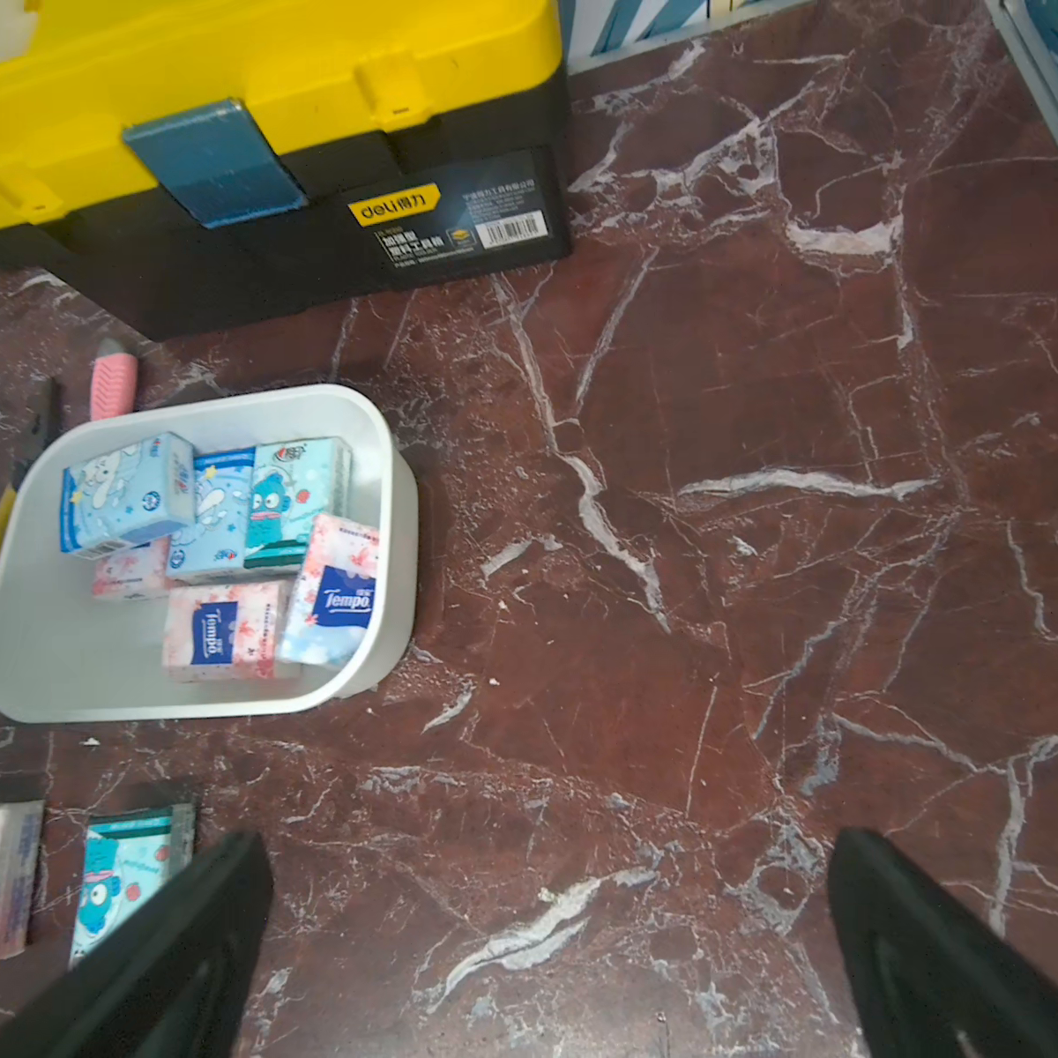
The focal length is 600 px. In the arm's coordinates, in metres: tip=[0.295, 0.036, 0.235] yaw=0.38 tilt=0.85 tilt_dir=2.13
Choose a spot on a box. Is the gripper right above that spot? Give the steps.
Box: pixel (80, 678)
Going straight down, the gripper lands at: (636, 797)
Gap right in the picture ≈ -0.336 m
Gap up in the picture ≈ 0.058 m
Picture right, in the arm's axes = (cos(yaw), sin(yaw)) = (cos(0.38), sin(0.38)) = (0.929, 0.371)
Picture up, in the arm's axes = (-sin(yaw), cos(yaw)) = (-0.371, 0.929)
Move = gap right × picture right + gap up × picture up = -0.336 × (0.929, 0.371) + 0.058 × (-0.371, 0.929) = (-0.334, -0.071) m
Target = tip + move = (0.295, 0.036) + (-0.334, -0.071) = (-0.039, -0.035) m
Distance to move = √((-0.334)² + (-0.071)²) = 0.341 m
Lined up (within 0.02 m)? 0.341 ≥ 0.02, so no
